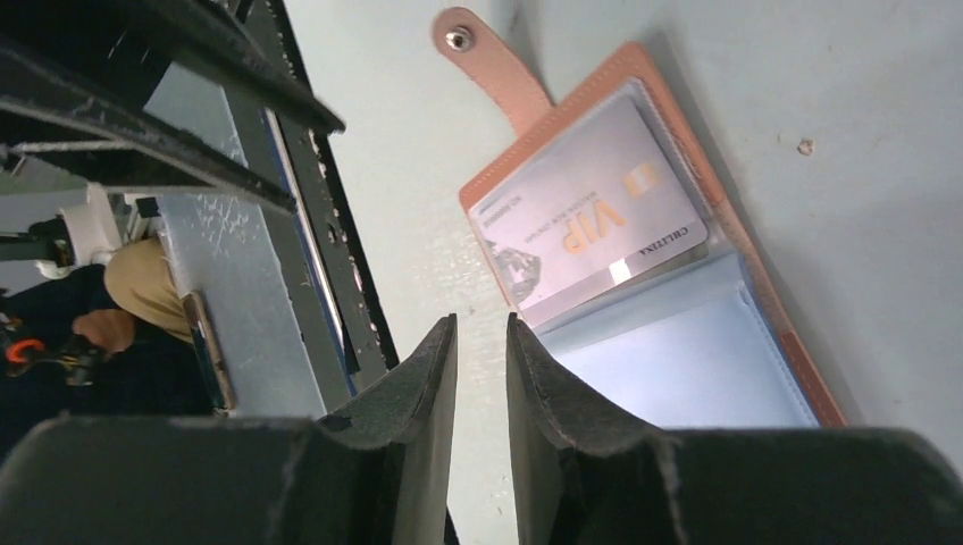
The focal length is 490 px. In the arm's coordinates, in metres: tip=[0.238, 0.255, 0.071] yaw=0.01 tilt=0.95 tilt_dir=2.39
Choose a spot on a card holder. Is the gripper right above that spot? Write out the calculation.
Card holder: pixel (603, 218)
Where the gripper would land: (585, 286)
Gap right in the picture ≈ 0.004 m
Gap up in the picture ≈ 0.027 m
Picture right, in the arm's axes = (cos(yaw), sin(yaw)) = (cos(0.01), sin(0.01)) = (1.000, 0.010)
Picture up, in the arm's axes = (-sin(yaw), cos(yaw)) = (-0.010, 1.000)
Move = gap right · picture right + gap up · picture up = 0.004 · (1.000, 0.010) + 0.027 · (-0.010, 1.000) = (0.004, 0.027) m
New position = tip + move = (0.238, 0.255) + (0.004, 0.027) = (0.242, 0.282) m
Length of the move = √(0.004² + 0.027²) = 0.027 m
Lined up (within 0.02 m)? 0.027 ≥ 0.02, so no
